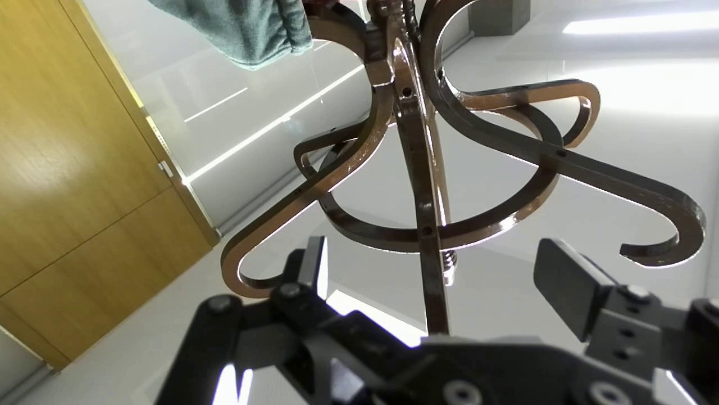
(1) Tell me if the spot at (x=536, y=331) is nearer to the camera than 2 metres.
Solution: yes
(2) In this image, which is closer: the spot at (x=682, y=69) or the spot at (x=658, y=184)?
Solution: spot at (x=658, y=184)
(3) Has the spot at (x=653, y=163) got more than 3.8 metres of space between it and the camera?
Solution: no
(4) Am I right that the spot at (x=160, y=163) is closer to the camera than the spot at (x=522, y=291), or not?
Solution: no
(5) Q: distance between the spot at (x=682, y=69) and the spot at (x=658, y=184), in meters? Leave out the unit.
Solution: 3.592
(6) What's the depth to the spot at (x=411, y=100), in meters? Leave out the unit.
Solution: 0.365
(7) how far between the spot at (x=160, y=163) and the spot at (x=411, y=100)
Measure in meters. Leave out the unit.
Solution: 2.132
